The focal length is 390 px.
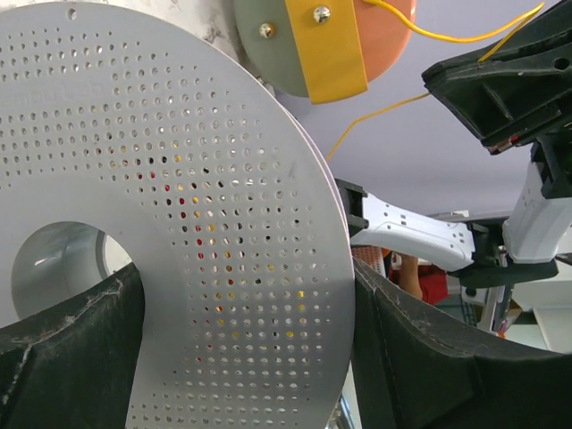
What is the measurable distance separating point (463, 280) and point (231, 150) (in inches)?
22.28

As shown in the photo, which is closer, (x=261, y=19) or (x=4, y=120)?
(x=4, y=120)

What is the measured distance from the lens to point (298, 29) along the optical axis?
1.636 feet

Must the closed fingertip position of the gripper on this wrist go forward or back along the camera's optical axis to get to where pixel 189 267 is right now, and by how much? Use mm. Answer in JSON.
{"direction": "back", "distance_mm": 28}

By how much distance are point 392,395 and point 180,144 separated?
0.088 metres

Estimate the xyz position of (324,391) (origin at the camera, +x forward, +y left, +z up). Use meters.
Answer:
(0.124, -0.012, -0.057)

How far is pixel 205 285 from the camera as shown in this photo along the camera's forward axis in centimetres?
12.1

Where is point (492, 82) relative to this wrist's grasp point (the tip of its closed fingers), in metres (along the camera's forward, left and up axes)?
(0.108, -0.148, 0.106)

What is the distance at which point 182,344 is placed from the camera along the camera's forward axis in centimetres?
12.5

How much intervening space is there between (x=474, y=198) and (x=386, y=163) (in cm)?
19.6

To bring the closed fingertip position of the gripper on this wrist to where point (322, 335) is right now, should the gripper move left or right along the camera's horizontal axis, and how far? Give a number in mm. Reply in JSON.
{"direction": "right", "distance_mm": 26}

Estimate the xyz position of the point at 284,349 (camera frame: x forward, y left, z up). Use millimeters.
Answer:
(124, 1, -43)

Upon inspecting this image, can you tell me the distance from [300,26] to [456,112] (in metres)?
0.299

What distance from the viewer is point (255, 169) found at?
11.5 cm

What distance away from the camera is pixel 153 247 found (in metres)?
0.120

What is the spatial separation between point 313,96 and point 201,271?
1.532 feet

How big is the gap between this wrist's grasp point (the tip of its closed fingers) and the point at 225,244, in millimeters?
32

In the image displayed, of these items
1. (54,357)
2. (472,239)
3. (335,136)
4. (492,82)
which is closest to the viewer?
(54,357)

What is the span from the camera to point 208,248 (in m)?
0.119

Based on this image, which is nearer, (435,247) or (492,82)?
(492,82)

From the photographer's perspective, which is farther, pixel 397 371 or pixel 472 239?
pixel 472 239

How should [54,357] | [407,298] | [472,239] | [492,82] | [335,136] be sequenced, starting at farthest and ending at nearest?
[335,136], [472,239], [492,82], [407,298], [54,357]

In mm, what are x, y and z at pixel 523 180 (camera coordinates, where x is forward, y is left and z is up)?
(777, -463, 65)

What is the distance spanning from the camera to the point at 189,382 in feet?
0.418

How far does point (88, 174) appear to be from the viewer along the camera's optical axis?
0.118m

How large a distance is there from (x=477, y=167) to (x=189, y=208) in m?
0.786

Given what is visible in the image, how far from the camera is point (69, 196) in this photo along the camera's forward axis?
120 mm
